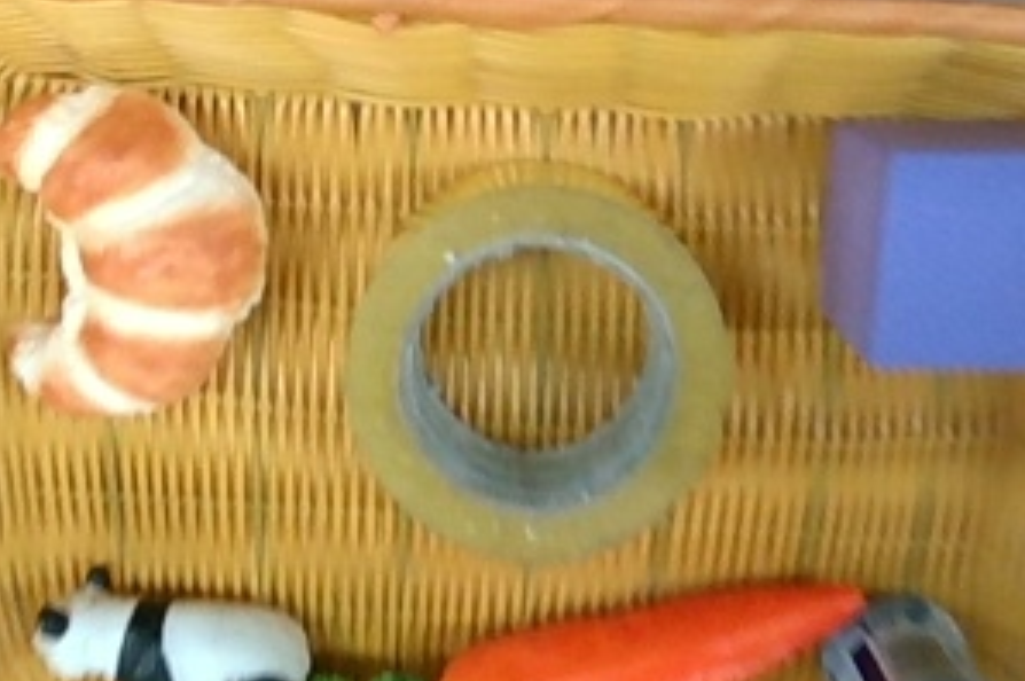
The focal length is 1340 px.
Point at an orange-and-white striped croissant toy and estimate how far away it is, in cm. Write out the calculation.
Location: (156, 218)
Edges: (107, 88), (155, 407)
Span in the image = √((155 − 107)² + (407 − 88)²) = 323 px
Actual span ≈ 9.5 cm
Depth = focal length × actual span ÷ span in the image = 1340 × 9.5 ÷ 323 = 39.4 cm
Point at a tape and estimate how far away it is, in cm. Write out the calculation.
Location: (500, 500)
Edges: (402, 505), (672, 235)
Span in the image = √((672 − 402)² + (505 − 235)²) = 382 px
Actual span ≈ 11.1 cm
Depth = focal length × actual span ÷ span in the image = 1340 × 11.1 ÷ 382 = 38.9 cm
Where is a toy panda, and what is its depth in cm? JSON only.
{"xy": [180, 655], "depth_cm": 42.5}
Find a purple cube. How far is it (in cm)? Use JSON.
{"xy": [968, 232], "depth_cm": 35.7}
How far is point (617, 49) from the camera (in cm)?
36.9
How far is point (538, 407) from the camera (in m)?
0.439
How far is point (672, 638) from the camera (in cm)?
43.1
